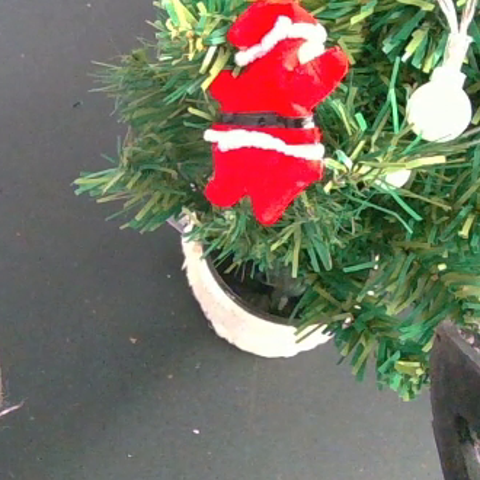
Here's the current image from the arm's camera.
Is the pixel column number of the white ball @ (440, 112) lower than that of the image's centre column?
no
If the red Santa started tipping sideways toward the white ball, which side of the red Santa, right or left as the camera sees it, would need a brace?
right
